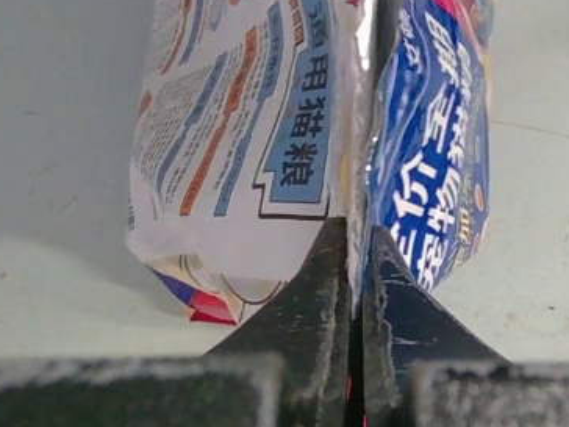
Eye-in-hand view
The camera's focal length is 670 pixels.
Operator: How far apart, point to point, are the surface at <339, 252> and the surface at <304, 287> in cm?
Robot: 1.9 cm
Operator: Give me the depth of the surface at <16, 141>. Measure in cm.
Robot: 45.6 cm
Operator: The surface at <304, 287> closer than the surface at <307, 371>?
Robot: No
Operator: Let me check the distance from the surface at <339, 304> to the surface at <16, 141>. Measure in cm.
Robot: 40.4 cm
